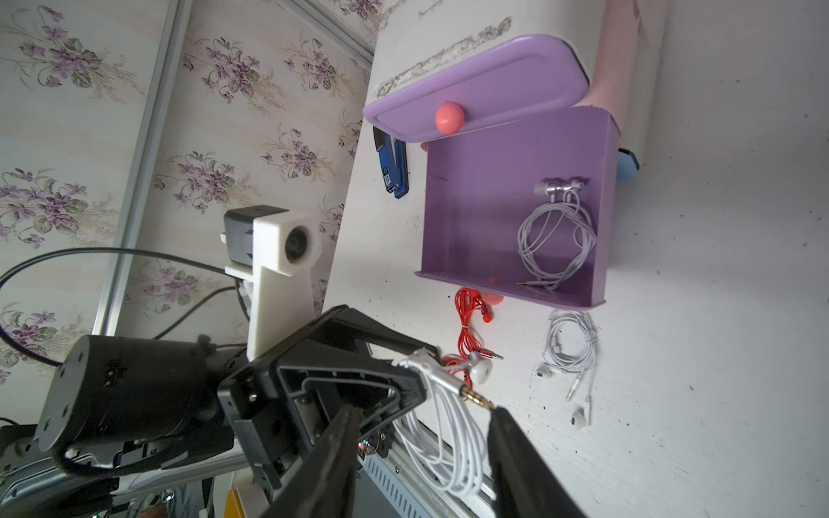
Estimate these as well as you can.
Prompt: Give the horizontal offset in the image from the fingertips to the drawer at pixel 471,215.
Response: It's 0.065 m to the right.

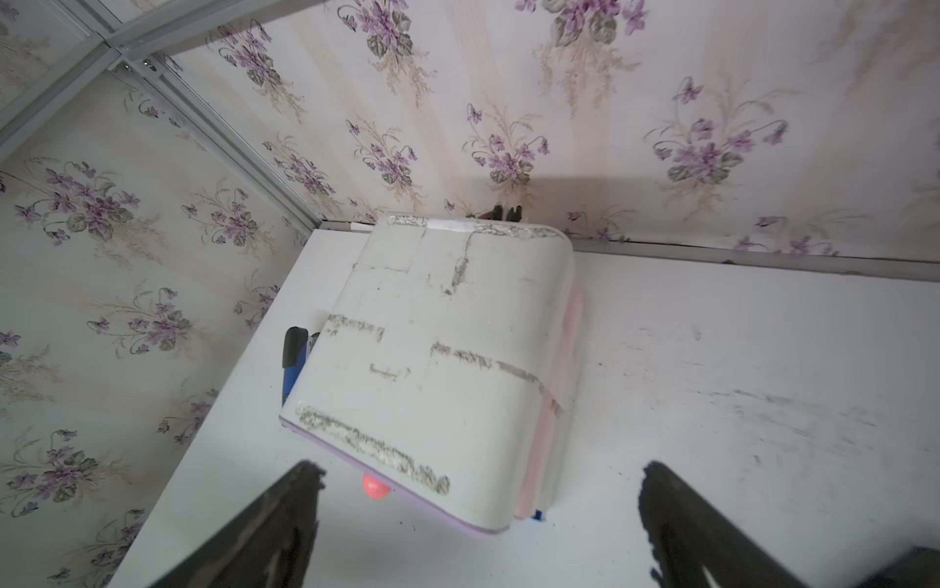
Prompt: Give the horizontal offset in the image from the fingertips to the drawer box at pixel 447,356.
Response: It's 0.018 m to the left.

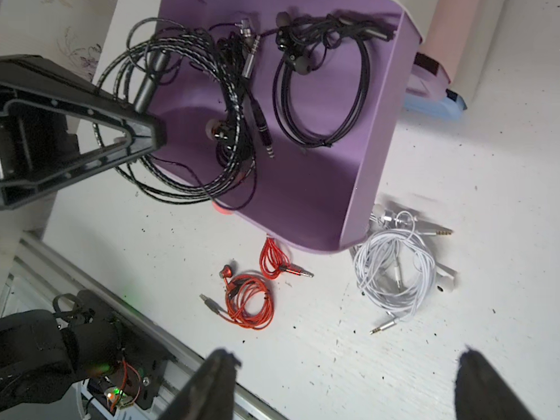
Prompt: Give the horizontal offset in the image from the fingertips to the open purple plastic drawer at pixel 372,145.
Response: It's 0.017 m to the right.

